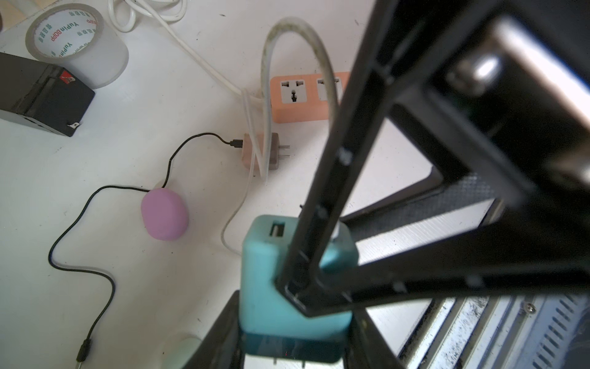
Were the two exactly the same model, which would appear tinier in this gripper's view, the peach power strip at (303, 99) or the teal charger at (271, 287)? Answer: the peach power strip
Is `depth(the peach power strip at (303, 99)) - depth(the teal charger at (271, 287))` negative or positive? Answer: positive
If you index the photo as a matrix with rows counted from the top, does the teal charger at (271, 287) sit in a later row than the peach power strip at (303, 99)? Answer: yes
